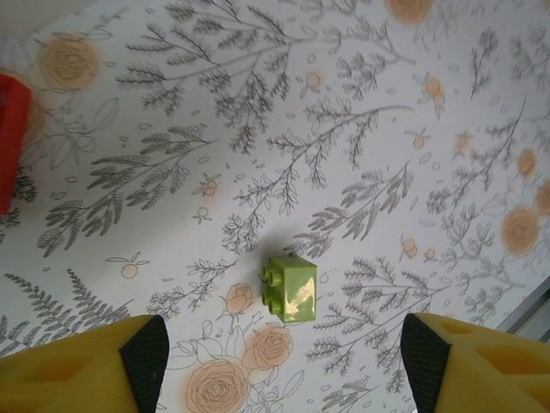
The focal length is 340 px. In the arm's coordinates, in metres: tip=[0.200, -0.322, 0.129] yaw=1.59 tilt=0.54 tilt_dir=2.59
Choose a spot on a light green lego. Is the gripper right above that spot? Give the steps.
Light green lego: pixel (290, 289)
Where the gripper would land: (225, 264)
Offset right in the picture ≈ 0.031 m
Offset up in the picture ≈ -0.011 m
Picture right, in the arm's axes = (cos(yaw), sin(yaw)) = (cos(1.59), sin(1.59)) = (-0.019, 1.000)
Picture up, in the arm's axes = (-sin(yaw), cos(yaw)) = (-1.000, -0.019)
Move = offset right × picture right + offset up × picture up = 0.031 × (-0.019, 1.000) + (-0.011) × (-1.000, -0.019) = (0.010, 0.031) m
Target = tip + move = (0.200, -0.322) + (0.010, 0.031) = (0.210, -0.291) m
Distance to move = √(0.010² + 0.031²) = 0.033 m
Lined up (within 0.02 m)? 0.033 ≥ 0.02, so no
